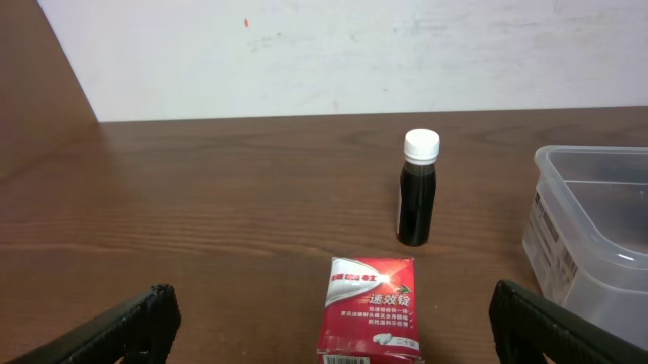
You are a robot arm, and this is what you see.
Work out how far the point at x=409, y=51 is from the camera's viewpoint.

approximately 52.5 cm

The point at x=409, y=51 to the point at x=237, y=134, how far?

approximately 31.5 cm

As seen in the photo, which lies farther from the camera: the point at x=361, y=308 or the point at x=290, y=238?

the point at x=290, y=238

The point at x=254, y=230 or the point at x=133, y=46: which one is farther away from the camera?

the point at x=133, y=46

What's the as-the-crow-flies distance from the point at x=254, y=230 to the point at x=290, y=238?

approximately 4.4 cm

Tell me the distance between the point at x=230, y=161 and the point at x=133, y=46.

approximately 28.2 cm

